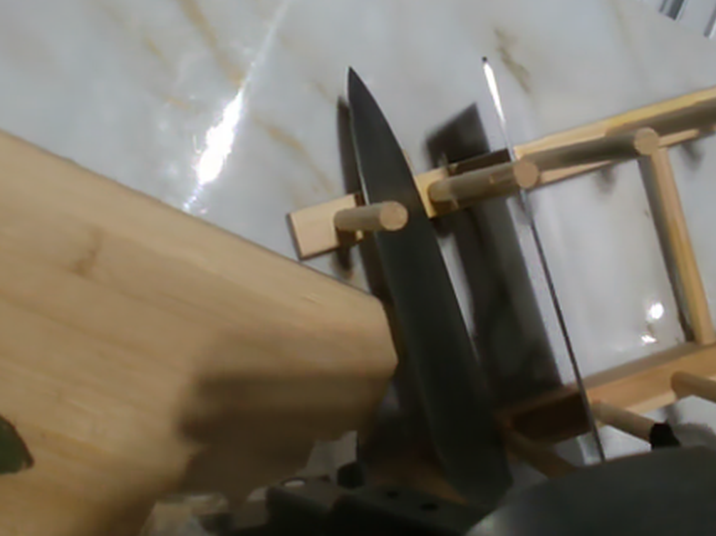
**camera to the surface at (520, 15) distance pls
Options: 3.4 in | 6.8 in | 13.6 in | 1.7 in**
13.6 in

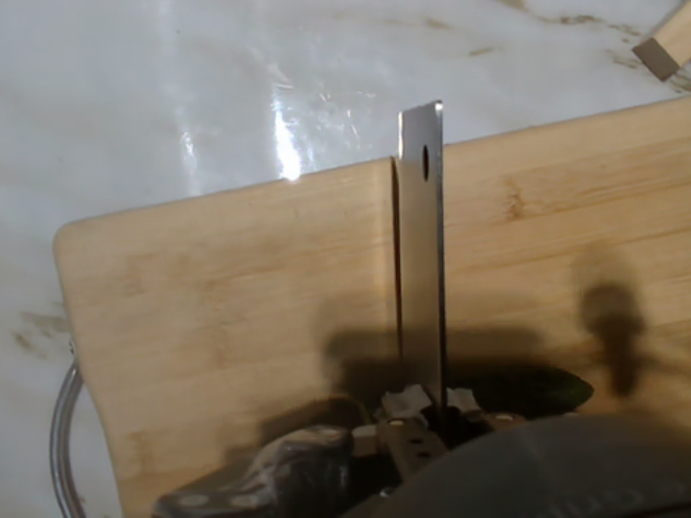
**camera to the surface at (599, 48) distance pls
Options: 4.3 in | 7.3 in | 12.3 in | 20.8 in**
12.3 in

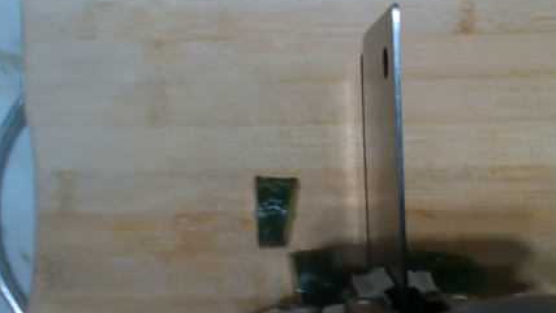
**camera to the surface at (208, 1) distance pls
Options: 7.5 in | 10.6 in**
10.6 in

